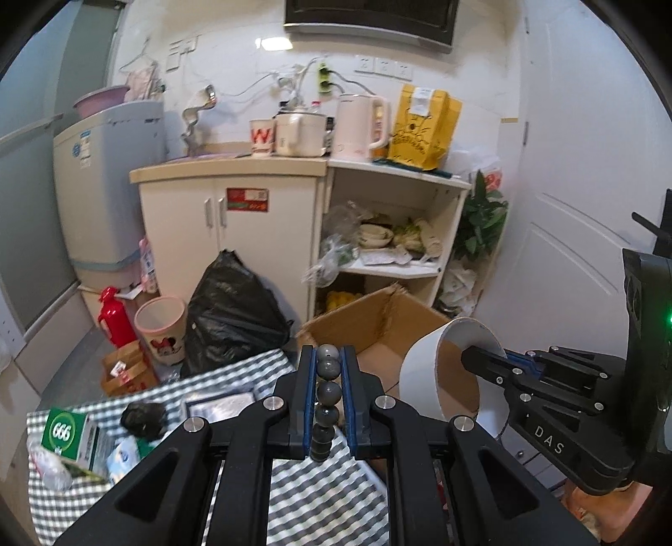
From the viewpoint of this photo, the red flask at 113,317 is 31.0 inches away.
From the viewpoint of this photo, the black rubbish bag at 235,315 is 32.8 inches away.
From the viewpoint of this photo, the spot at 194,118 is 34.1 inches away.
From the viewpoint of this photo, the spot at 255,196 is 30.2 inches away.
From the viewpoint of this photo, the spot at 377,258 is 37.8 inches away.
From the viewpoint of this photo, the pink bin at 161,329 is 33.1 inches away.
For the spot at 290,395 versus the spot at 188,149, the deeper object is the spot at 188,149.
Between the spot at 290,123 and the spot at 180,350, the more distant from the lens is the spot at 180,350.
